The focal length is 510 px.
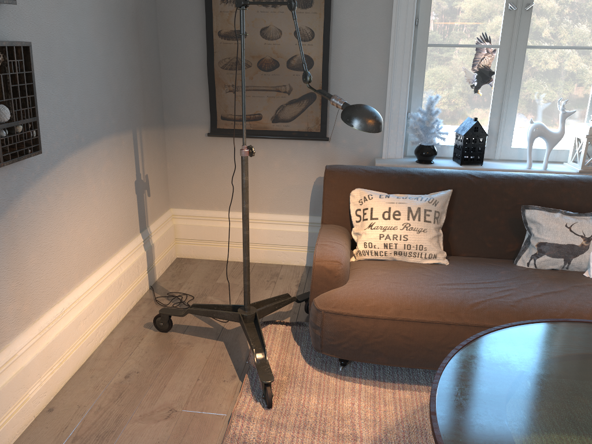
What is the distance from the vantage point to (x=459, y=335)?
213cm

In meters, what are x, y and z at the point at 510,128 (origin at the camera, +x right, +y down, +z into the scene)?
(1.32, -0.56, 3.16)

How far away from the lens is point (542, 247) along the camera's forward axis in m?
2.47

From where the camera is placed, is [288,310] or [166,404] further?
[288,310]

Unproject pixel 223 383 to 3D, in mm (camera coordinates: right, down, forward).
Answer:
(-328, 742, 2315)

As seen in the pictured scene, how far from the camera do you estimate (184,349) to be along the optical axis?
2562mm

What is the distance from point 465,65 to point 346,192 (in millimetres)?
1138

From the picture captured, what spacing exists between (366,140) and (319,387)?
1632mm

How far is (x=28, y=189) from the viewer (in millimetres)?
2024

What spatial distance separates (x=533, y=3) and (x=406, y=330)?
203 centimetres

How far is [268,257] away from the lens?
3.56m

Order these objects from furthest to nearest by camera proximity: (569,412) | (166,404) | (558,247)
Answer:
(558,247) → (166,404) → (569,412)

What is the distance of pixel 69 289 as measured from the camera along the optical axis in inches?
92.9

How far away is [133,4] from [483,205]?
2.19m

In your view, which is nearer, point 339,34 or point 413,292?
point 413,292

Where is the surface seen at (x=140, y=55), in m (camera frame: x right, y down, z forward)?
(-0.90, -0.94, 2.97)

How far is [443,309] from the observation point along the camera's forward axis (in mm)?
2165

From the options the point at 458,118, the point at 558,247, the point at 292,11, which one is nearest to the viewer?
the point at 292,11

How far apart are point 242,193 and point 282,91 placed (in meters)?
1.10

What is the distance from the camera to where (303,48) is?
3088mm

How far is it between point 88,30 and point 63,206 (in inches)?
32.8

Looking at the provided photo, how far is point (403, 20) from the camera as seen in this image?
2992 mm

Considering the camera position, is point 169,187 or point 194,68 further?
point 169,187
